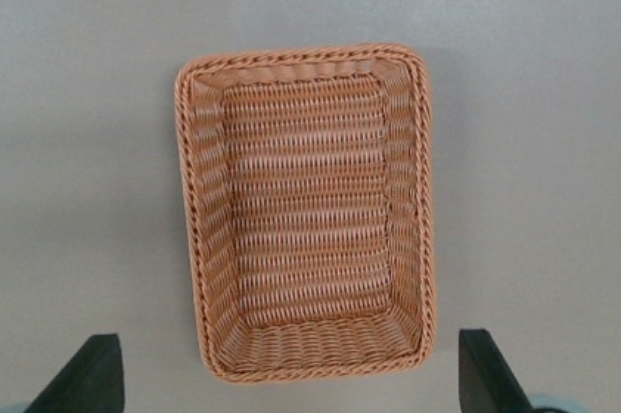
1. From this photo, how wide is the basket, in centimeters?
Approx. 24.1 cm
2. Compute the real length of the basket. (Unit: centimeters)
Approx. 34.0 cm
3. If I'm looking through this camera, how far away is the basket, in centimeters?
Approx. 61.6 cm
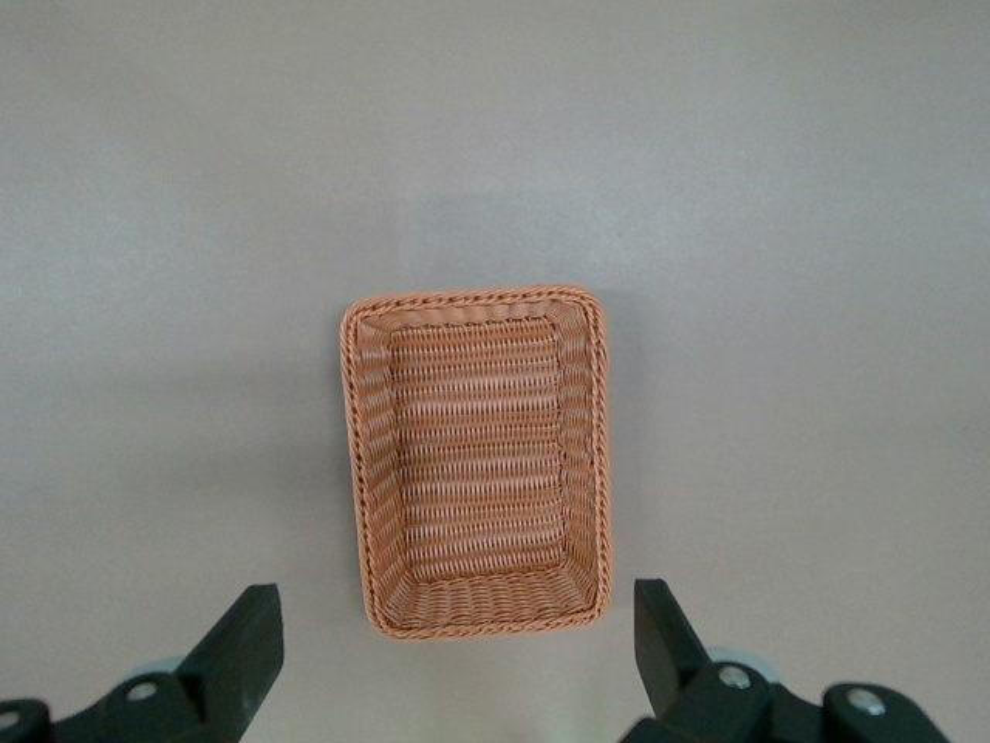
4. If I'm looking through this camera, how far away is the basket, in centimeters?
Approx. 61.7 cm
